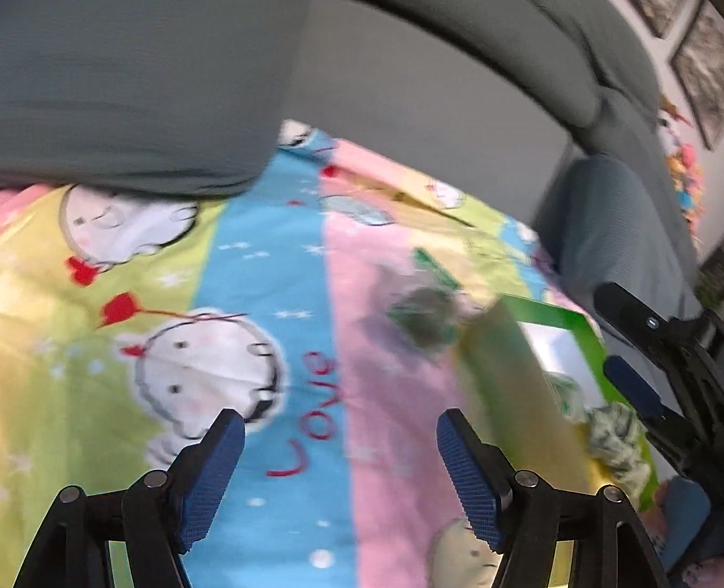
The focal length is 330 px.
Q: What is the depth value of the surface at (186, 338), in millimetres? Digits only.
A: 206
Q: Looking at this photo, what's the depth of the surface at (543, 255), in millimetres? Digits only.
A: 701
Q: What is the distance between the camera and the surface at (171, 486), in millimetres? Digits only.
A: 62
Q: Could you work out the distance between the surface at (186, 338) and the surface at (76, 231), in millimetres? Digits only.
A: 171
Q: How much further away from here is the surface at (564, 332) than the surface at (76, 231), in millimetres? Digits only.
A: 168
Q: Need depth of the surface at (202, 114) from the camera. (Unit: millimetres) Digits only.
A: 251
